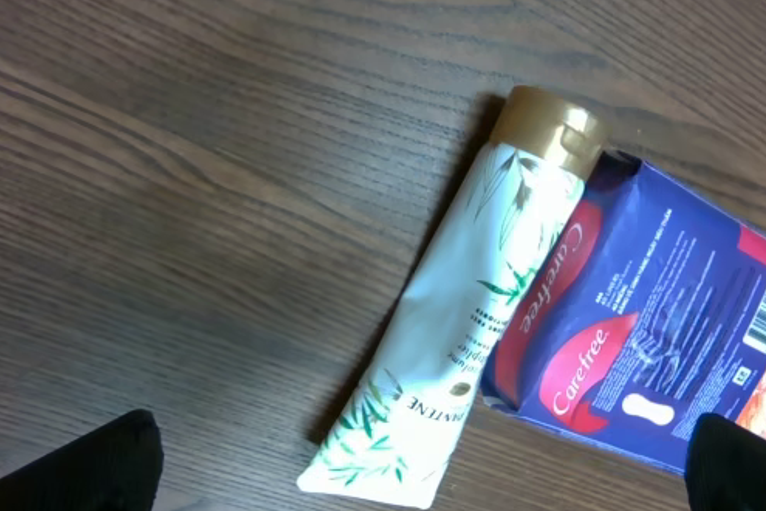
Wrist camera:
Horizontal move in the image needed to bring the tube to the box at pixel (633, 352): right.
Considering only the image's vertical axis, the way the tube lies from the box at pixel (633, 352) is down.
